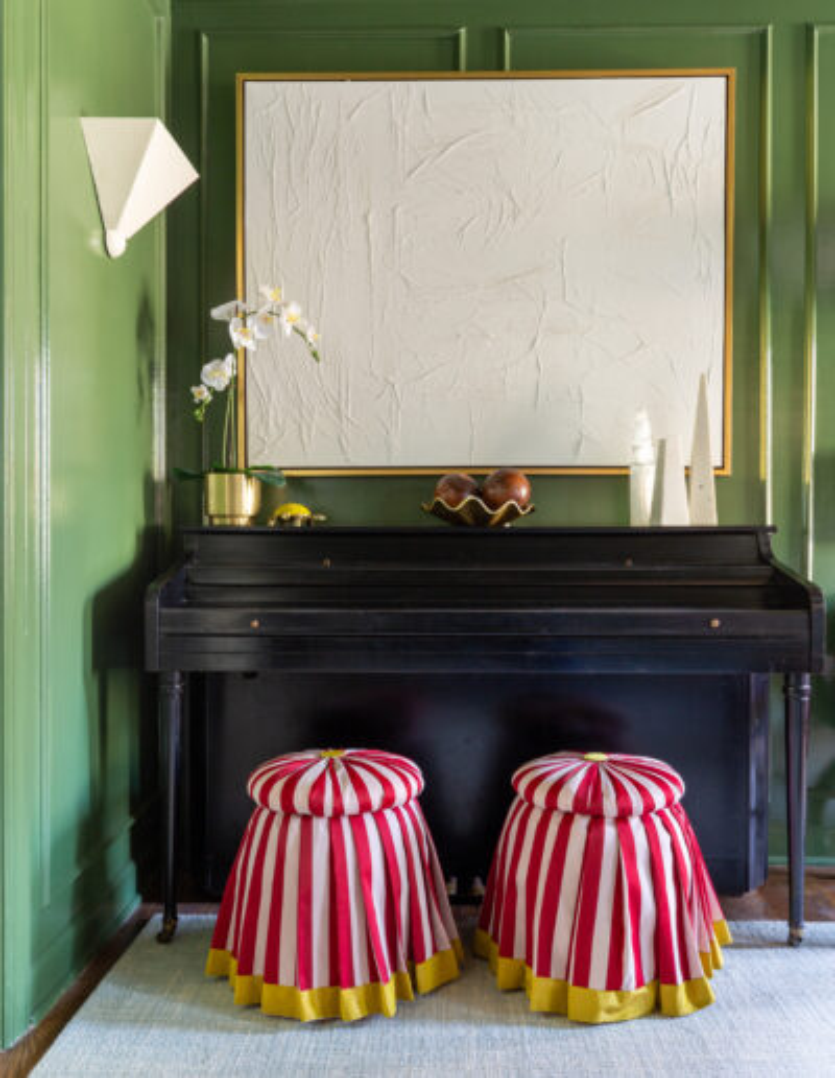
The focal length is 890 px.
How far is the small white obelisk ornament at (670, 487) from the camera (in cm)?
261.3
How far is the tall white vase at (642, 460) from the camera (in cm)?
266.8
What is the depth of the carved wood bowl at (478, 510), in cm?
254.5
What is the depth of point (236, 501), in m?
2.627
